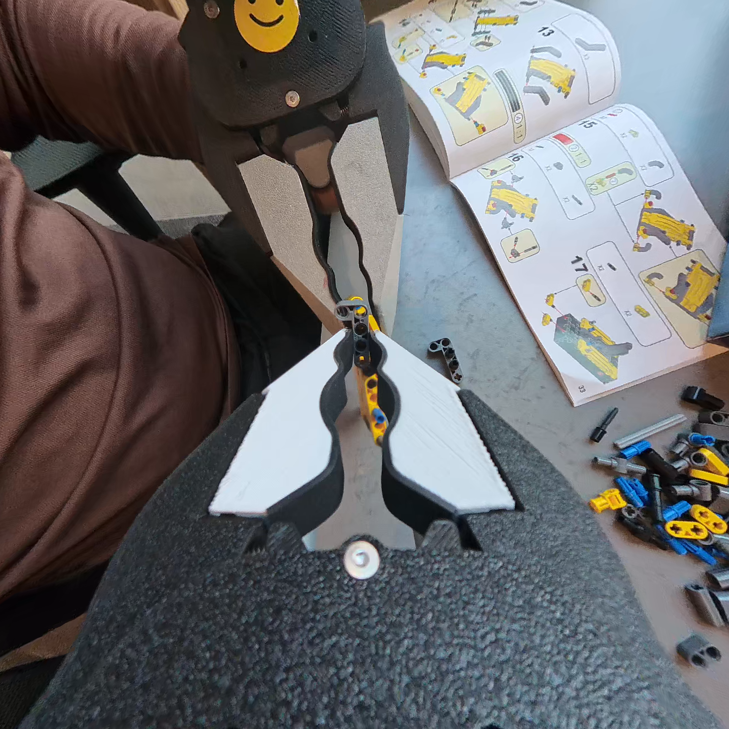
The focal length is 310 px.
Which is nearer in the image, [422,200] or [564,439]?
[564,439]

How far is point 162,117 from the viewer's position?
0.235m

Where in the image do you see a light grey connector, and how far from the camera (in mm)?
(349, 310), 137 mm

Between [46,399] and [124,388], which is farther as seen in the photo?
[124,388]

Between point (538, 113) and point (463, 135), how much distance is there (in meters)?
0.054

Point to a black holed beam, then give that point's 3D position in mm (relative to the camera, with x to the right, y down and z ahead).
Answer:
(361,339), at (-1, -11, 139)

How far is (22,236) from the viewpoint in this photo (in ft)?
0.713

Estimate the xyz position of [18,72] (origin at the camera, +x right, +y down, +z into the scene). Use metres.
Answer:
(-0.256, -0.216, 0.226)

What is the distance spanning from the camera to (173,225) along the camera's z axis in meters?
1.167

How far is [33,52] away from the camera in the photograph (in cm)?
21.7

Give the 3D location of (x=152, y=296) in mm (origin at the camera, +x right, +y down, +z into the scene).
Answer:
(-185, -60, 268)

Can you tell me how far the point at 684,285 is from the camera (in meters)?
0.188

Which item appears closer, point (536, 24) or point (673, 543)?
point (673, 543)

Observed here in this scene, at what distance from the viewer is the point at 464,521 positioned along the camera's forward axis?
0.062m

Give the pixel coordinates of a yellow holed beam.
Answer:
[373, 398]

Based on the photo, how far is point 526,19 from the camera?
22.8cm

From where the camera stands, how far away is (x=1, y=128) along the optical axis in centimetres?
25.0

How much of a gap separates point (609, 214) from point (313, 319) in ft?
0.892

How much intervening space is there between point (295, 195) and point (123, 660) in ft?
0.503

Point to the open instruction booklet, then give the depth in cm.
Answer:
(591, 221), 20.1 cm

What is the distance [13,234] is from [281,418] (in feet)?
0.890
